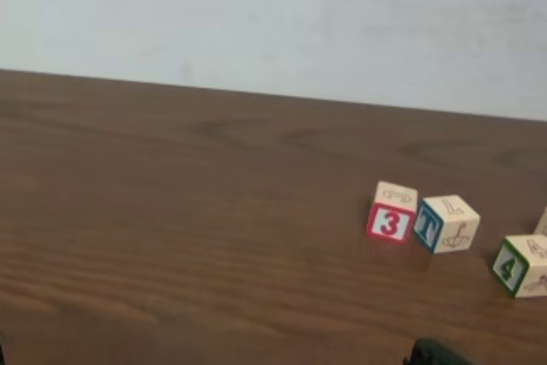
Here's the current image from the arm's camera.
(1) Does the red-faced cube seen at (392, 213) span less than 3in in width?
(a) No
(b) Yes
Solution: b
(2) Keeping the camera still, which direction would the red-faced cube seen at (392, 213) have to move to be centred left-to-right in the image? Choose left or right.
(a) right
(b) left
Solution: b
